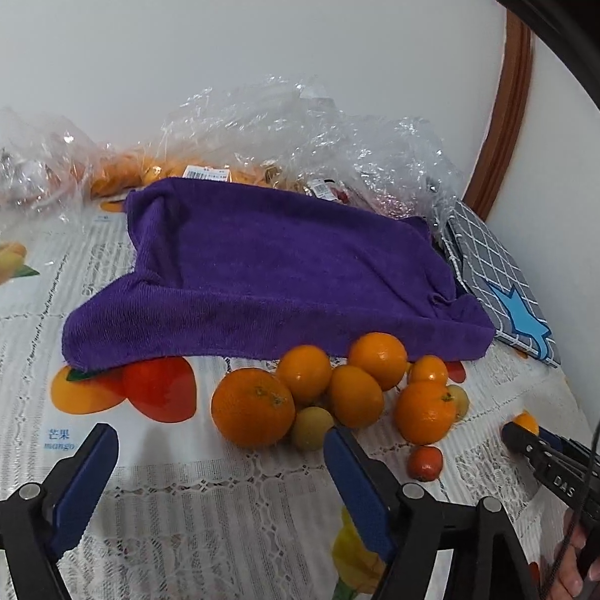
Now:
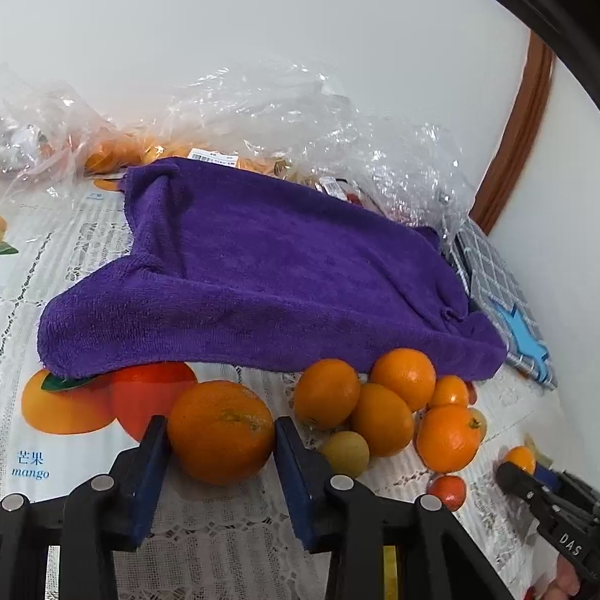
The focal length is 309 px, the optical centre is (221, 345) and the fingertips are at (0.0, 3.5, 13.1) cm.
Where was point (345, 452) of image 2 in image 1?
[315, 423]
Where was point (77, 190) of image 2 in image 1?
[86, 214]
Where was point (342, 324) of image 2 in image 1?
[311, 315]
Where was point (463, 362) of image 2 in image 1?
[445, 343]
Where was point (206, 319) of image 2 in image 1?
[196, 320]
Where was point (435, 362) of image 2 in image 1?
[411, 343]
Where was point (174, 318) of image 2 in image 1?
[170, 321]
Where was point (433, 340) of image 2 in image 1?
[407, 323]
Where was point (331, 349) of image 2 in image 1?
[306, 337]
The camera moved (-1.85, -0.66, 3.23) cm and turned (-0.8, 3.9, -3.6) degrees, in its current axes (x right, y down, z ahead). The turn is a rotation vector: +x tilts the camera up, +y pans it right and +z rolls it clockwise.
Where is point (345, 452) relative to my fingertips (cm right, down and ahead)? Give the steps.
Same point in image 1: (315, 423)
Lens distortion: too large to triangulate
Estimated depth ≈ 12.1 cm
Right of the camera ≈ 5.4 cm
Down from the camera ≈ 4.7 cm
Offset = (right, down, depth) - fingertips = (5.4, 4.7, 12.1) - (0.0, 3.5, 13.1) = (5.4, 1.2, -1.0) cm
If I closed now, would that point be between the fingertips? no
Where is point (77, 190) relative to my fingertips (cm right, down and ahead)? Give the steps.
Same point in image 1: (86, 214)
Lens distortion: too large to triangulate
Estimated depth ≈ 24.9 cm
Right of the camera ≈ -13.9 cm
Down from the camera ≈ -15.0 cm
Offset = (right, down, depth) - fingertips = (-13.9, -15.0, 24.9) - (0.0, 3.5, 13.1) = (-13.9, -18.5, 11.8) cm
If I closed now, would that point be between the fingertips? no
